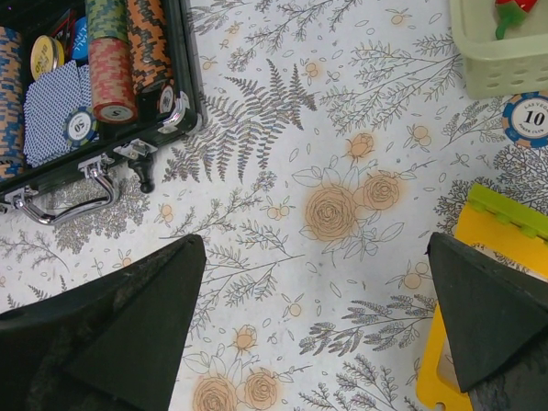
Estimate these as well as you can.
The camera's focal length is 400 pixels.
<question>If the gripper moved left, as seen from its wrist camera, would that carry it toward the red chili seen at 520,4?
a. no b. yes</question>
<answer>a. no</answer>
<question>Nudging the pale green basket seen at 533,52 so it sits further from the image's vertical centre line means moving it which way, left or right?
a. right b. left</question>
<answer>a. right</answer>
